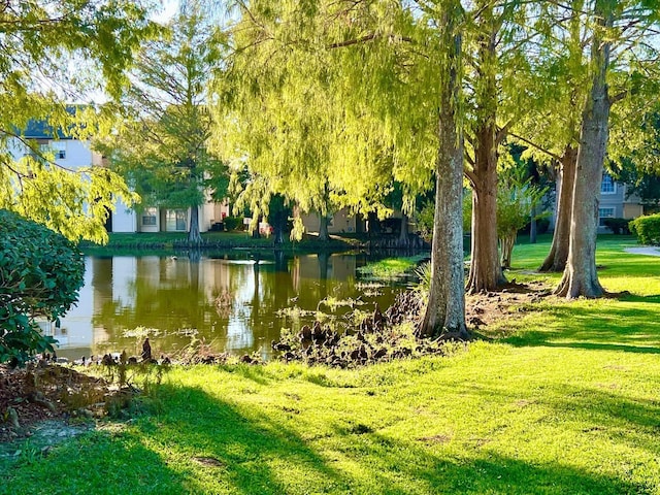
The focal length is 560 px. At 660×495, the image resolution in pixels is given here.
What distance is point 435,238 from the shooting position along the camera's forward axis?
354 inches

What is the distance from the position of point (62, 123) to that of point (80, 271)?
17.8ft

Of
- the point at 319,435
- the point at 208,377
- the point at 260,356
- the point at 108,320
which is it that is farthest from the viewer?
the point at 108,320

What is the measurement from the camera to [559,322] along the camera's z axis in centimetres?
968

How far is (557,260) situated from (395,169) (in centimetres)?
866

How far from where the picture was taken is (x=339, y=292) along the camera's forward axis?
700 inches

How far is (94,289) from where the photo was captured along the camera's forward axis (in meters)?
18.1

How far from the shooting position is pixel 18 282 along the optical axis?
4.24 metres

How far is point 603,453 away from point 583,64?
22.7 feet

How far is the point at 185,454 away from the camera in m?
4.12

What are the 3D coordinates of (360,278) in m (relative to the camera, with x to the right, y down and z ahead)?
(1.17, 1.21, 21.38)

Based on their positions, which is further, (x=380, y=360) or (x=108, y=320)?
(x=108, y=320)

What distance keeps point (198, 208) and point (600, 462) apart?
3786 cm

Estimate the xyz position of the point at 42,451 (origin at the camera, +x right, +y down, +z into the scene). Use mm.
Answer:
(-2044, 1450, 3957)

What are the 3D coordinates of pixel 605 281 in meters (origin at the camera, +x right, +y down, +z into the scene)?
(6.72, 0.82, 13.54)

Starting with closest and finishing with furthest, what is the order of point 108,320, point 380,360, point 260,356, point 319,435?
point 319,435, point 380,360, point 260,356, point 108,320

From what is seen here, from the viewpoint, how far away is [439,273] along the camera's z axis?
352 inches

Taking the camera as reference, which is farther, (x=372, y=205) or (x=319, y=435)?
(x=372, y=205)

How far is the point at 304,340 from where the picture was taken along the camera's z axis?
35.5 feet

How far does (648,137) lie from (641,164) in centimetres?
136

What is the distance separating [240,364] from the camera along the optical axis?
7887 mm

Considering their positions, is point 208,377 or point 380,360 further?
point 380,360

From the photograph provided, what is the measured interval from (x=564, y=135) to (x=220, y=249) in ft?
92.3
